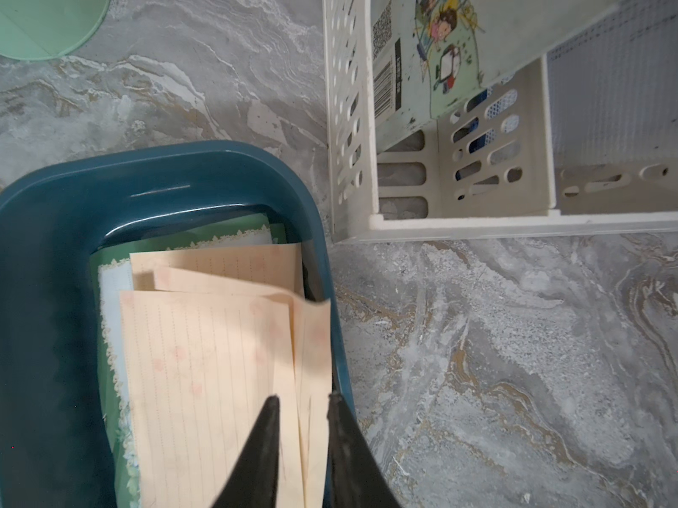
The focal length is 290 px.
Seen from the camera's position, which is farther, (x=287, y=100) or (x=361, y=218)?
(x=287, y=100)

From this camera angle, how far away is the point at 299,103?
8.20 inches

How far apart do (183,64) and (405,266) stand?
0.214m

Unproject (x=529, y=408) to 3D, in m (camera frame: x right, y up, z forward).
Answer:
(0.144, -0.111, 0.238)

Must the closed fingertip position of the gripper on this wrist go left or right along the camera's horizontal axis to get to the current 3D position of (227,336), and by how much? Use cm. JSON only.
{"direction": "left", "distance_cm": 5.3}

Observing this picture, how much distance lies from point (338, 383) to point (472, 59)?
0.147m

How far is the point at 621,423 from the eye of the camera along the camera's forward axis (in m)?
0.254

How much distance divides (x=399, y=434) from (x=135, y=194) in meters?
0.235

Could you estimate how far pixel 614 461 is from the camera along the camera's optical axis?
25.2 centimetres

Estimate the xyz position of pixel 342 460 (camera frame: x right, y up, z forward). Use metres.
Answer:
(0.000, -0.048, 0.071)

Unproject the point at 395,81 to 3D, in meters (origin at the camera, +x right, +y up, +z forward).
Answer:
(0.031, 0.092, 0.167)

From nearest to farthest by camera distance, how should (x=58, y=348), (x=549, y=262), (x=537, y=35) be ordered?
(x=537, y=35) → (x=58, y=348) → (x=549, y=262)

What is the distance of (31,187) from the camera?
117 millimetres

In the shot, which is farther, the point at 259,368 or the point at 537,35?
the point at 259,368

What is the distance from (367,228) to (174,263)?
0.114 m

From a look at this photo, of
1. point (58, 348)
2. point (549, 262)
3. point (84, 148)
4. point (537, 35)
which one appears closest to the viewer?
point (537, 35)

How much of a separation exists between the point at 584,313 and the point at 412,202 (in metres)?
0.163

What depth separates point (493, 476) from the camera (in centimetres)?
23.1

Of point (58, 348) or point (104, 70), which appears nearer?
point (58, 348)

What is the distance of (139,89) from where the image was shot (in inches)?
7.35

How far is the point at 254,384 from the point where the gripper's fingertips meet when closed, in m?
0.074

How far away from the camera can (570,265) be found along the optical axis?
9.79 inches

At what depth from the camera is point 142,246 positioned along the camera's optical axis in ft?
0.550

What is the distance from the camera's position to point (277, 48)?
20.7cm

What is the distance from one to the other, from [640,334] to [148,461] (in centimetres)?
37.0

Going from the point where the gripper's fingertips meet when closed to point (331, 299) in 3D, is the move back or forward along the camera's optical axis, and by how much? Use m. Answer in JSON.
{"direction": "forward", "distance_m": 0.043}

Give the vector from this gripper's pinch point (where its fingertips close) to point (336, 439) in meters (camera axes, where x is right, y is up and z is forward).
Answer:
(0.009, 0.003, -0.018)
